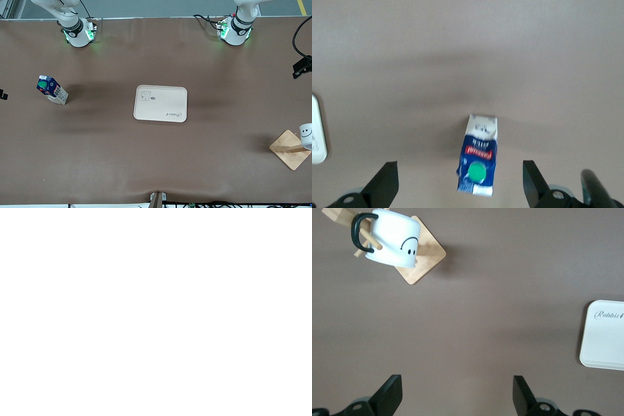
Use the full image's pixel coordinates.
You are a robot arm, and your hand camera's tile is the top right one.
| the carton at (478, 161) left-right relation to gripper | right |
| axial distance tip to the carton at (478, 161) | 228 millimetres |
